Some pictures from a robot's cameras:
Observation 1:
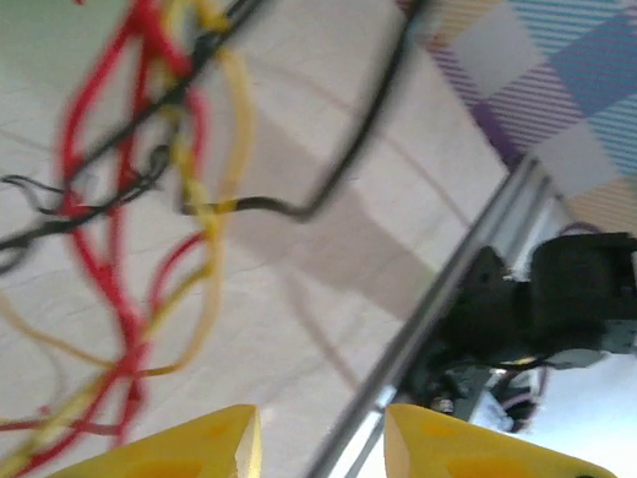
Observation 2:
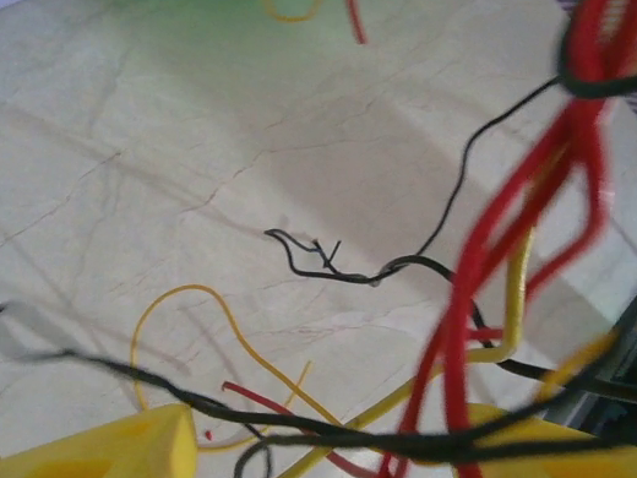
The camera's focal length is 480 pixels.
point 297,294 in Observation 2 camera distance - 27.3 centimetres
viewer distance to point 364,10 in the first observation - 51.1 centimetres
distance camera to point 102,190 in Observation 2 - 24.7 centimetres
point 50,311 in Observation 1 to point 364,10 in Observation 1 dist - 42.8 centimetres
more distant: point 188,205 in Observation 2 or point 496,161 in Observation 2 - point 496,161 in Observation 2
